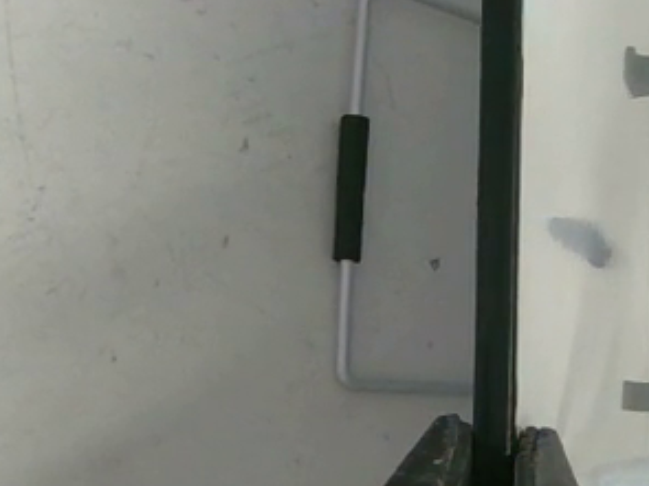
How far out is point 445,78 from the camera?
382 mm

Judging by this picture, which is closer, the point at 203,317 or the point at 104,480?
the point at 104,480

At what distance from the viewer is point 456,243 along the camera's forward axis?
1.230 feet

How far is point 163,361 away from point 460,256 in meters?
0.12

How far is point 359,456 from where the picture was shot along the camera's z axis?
341 mm

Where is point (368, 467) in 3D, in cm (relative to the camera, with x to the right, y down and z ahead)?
(1.6, 8.1, 34.3)

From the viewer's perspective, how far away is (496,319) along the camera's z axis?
0.13 meters

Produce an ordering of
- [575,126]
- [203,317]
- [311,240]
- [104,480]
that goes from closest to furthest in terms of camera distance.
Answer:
[104,480] < [203,317] < [311,240] < [575,126]

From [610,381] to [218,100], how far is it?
20.9 cm

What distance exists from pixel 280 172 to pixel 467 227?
82 mm

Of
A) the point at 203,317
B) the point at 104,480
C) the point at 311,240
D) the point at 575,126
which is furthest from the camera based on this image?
the point at 575,126

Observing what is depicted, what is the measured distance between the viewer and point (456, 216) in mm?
376

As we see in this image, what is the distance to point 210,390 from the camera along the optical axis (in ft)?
1.04

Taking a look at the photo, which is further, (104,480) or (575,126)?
(575,126)

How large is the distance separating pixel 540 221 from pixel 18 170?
0.670ft

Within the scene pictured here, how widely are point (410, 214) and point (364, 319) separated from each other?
0.04 meters

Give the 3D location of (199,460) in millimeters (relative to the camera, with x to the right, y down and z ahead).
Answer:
(-39, 70, 312)

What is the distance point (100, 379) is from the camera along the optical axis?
0.986ft

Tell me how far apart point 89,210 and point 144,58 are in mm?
52

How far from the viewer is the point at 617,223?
42.5cm

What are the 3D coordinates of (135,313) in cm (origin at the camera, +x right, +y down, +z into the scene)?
(-5.6, 2.2, 30.9)

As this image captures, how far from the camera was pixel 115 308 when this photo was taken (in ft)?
1.00
